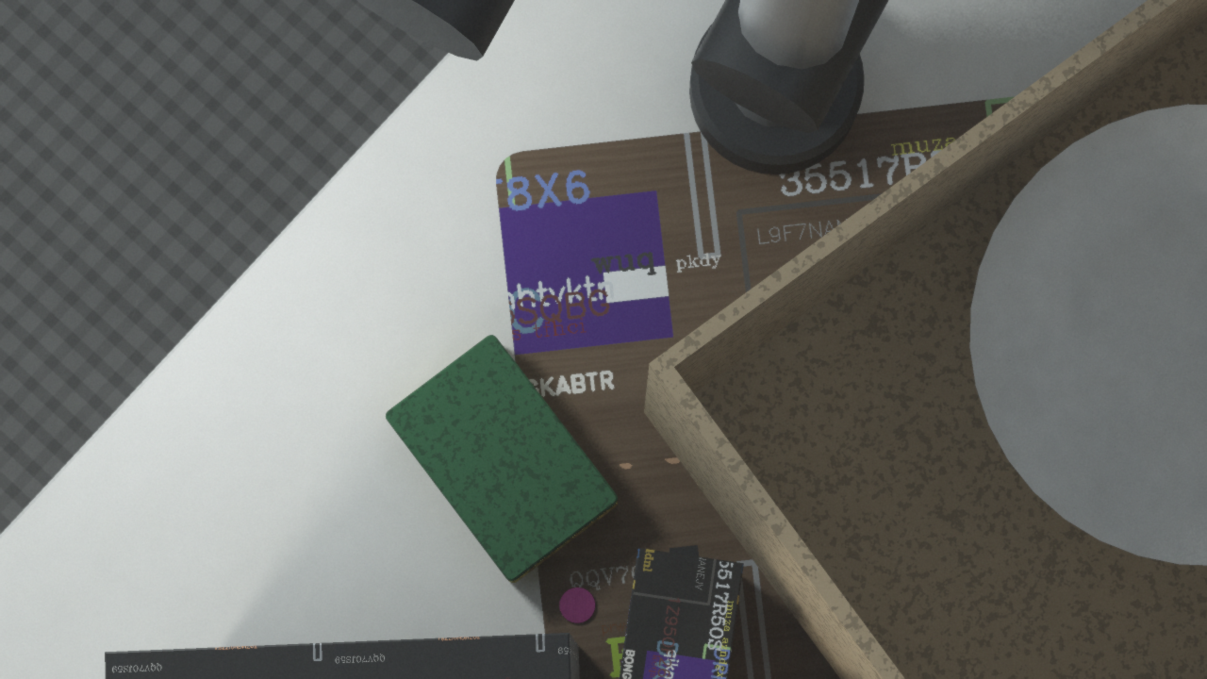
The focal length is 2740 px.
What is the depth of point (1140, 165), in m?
1.383
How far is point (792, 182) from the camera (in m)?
1.478
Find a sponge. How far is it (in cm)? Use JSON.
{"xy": [502, 458], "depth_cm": 142.9}
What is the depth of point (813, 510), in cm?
145.2
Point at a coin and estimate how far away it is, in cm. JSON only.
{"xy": [577, 604], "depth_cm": 144.7}
